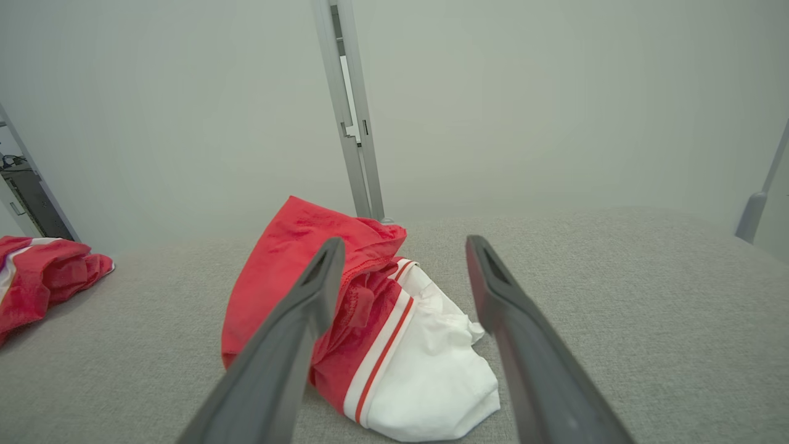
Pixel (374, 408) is 0.023 meters above the table.
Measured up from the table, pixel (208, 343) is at 0.000 meters.
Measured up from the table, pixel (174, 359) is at 0.000 meters.
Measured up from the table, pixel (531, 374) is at 0.158 meters.
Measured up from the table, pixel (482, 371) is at 0.026 meters.
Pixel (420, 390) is 0.022 meters above the table.
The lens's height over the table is 0.218 meters.
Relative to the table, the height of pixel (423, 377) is 0.023 meters.
